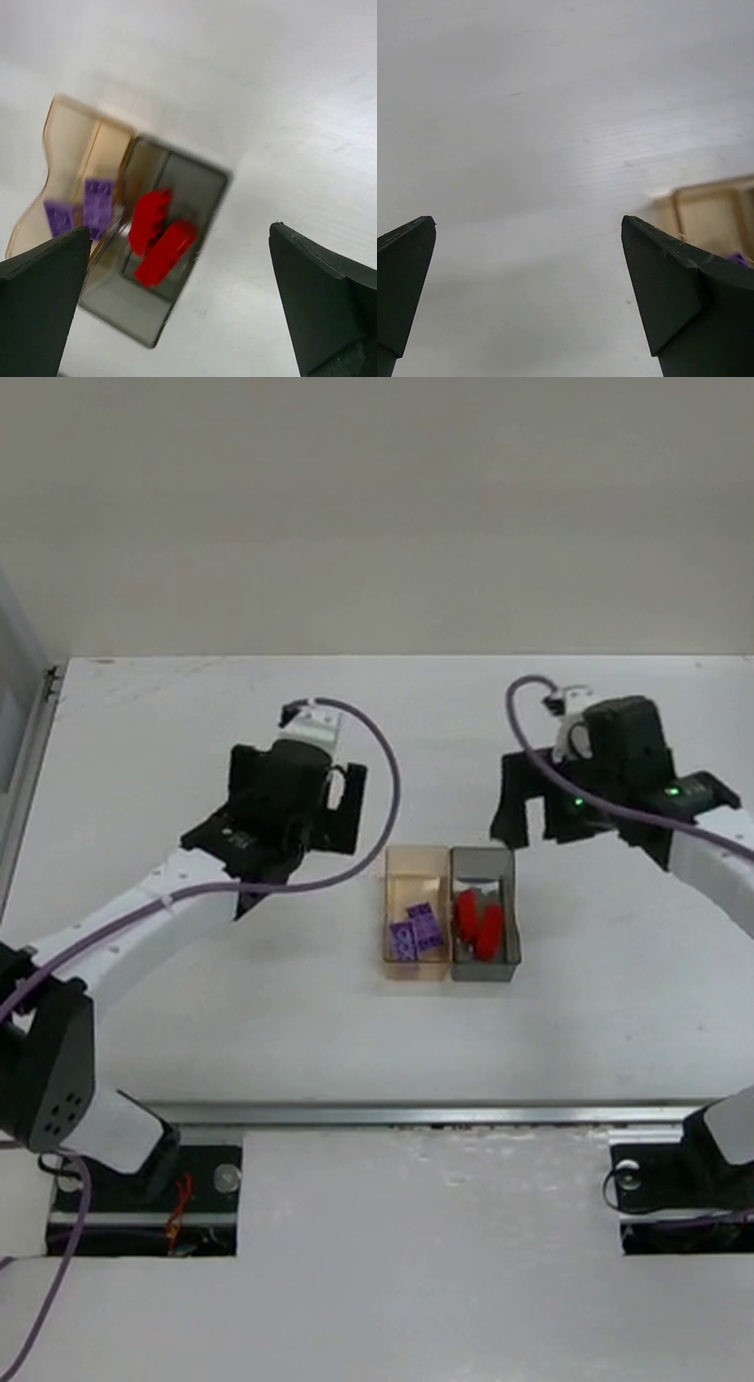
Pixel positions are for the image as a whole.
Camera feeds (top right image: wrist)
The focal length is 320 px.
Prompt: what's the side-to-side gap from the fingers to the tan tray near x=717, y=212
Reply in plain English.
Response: 16.2 cm right, roughly.

